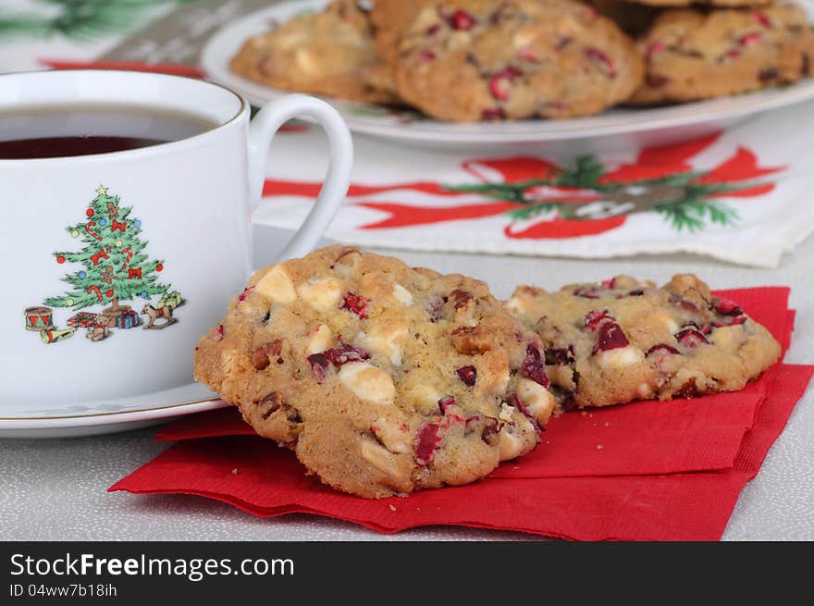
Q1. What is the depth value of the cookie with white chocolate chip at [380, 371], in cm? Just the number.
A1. 40.4

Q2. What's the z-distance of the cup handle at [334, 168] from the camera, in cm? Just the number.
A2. 47.3

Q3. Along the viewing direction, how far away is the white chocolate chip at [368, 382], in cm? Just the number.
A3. 40.2

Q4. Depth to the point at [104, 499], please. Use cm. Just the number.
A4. 41.6

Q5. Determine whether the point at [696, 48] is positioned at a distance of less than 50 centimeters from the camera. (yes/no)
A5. No.

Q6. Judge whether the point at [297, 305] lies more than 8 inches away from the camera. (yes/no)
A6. Yes.

